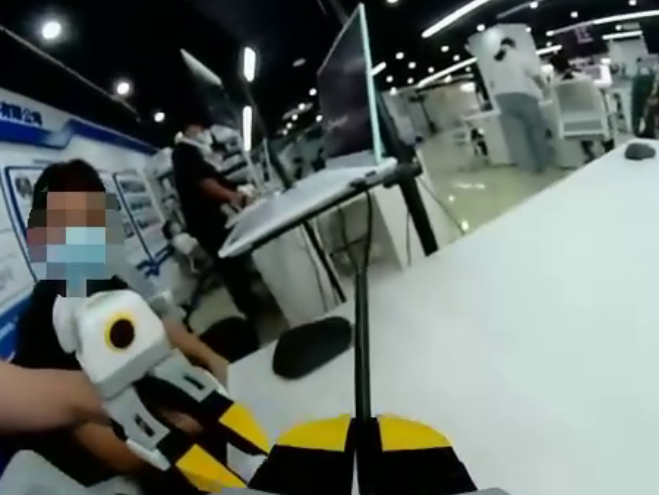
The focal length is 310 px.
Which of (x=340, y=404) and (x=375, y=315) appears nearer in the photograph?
(x=340, y=404)

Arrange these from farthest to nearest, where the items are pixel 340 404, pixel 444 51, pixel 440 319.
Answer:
1. pixel 444 51
2. pixel 440 319
3. pixel 340 404

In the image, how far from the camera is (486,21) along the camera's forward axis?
3584 millimetres

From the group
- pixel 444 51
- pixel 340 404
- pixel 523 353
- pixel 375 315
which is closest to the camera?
pixel 523 353

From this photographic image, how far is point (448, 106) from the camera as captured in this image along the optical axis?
189.92 inches

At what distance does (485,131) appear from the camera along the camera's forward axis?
11.904 ft

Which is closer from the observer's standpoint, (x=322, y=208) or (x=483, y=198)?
(x=322, y=208)

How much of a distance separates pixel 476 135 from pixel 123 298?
15.046ft

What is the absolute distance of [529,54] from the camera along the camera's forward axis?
125.93 inches

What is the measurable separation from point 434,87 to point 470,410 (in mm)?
5775

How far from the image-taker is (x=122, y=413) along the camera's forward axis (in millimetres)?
161

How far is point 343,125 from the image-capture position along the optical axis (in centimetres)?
53.6

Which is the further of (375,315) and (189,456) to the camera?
(375,315)

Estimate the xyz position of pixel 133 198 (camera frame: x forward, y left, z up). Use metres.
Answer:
(3.081, 2.288, 0.598)

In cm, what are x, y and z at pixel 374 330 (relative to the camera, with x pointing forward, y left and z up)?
(34.0, -5.0, -9.4)

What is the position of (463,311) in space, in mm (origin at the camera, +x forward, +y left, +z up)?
(298, -140, -66)

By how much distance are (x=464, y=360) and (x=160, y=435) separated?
0.244 m

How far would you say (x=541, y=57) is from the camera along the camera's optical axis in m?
3.133

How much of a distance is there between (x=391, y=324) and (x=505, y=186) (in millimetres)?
3205

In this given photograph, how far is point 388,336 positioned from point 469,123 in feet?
14.858

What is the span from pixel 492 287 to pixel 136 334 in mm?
349

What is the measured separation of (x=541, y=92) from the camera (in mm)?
2613

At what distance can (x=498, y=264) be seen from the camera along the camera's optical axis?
13.72 inches
